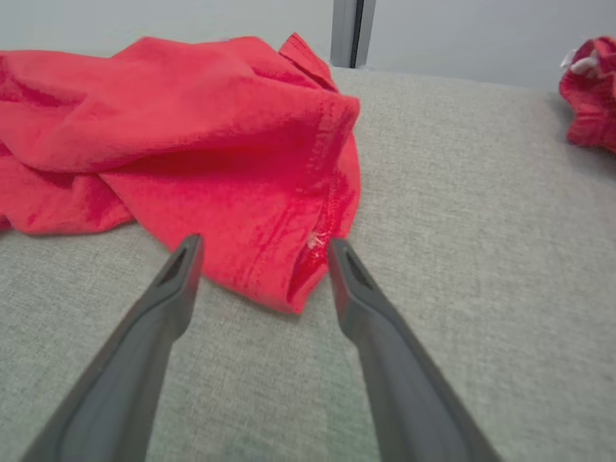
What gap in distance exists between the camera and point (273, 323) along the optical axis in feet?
0.404

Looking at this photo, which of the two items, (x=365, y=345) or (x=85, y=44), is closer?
(x=365, y=345)

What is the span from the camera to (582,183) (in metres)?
0.186

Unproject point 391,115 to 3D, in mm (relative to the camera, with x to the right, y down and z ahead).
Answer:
(58, -82, 228)

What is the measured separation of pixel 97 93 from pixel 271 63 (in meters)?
0.106

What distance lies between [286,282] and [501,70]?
564 millimetres

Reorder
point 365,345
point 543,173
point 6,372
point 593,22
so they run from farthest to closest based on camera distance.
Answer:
point 593,22 > point 543,173 > point 6,372 > point 365,345

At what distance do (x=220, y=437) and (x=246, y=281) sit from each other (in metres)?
0.053

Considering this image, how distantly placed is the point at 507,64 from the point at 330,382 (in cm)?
57.8

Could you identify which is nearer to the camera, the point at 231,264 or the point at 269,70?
the point at 231,264

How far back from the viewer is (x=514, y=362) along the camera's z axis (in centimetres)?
12.1

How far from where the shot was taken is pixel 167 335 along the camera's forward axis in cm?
7.3

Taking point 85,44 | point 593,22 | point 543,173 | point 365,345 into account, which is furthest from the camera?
point 85,44

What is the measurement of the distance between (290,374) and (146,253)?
85 millimetres

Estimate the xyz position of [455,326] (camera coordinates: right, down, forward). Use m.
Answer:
(0.056, 0.036, 0.127)

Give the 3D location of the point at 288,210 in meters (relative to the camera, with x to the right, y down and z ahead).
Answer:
(-0.010, -0.010, 0.149)

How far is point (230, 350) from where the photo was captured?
0.116m

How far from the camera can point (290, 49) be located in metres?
0.245

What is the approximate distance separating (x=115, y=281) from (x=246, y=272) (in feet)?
0.201

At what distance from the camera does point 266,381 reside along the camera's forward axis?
0.110 meters

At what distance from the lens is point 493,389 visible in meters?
0.114

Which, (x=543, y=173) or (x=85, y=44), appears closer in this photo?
(x=543, y=173)

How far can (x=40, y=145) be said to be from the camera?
14.4 centimetres
